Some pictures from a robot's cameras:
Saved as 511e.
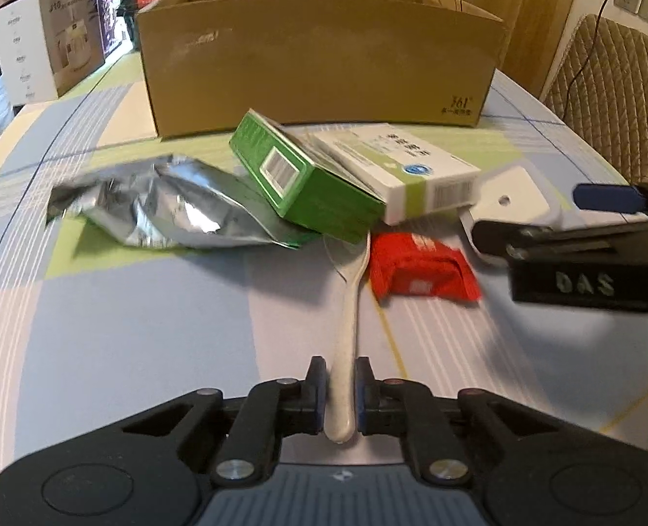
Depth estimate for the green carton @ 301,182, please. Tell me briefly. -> The green carton @ 301,182 sits 16.7 cm from the camera.
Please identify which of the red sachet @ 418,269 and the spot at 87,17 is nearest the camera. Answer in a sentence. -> Out of the red sachet @ 418,269 and the spot at 87,17, closest to the camera is the red sachet @ 418,269.
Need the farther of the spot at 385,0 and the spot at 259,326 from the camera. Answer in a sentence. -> Between the spot at 259,326 and the spot at 385,0, the one that lies farther from the camera is the spot at 385,0.
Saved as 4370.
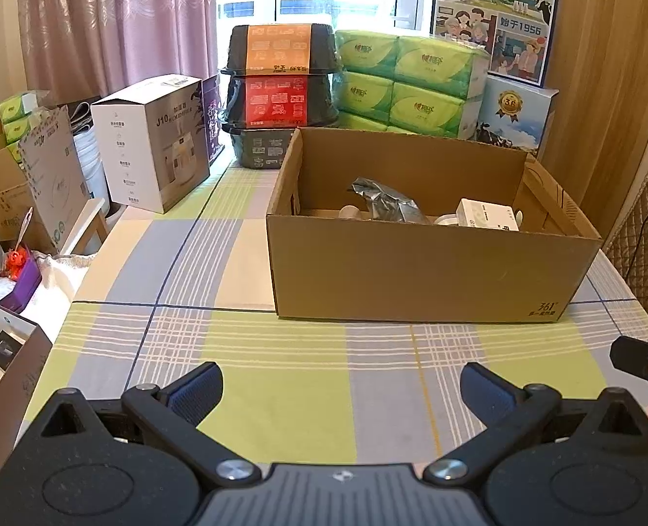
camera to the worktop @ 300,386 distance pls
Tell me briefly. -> The depth of the worktop @ 300,386 is 31.7 cm.
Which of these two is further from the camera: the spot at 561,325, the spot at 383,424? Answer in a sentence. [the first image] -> Out of the spot at 561,325 and the spot at 383,424, the one further from the camera is the spot at 561,325.
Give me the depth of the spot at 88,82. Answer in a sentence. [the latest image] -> Seen from the camera, the spot at 88,82 lies at a depth of 121.3 cm.
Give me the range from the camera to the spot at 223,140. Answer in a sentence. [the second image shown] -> The camera is separated from the spot at 223,140 by 67.9 cm.
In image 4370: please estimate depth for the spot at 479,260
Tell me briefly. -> The camera depth at the spot at 479,260 is 31.0 cm.
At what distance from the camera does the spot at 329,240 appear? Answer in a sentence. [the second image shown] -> Along the camera's viewing axis, the spot at 329,240 is 30.4 cm out.
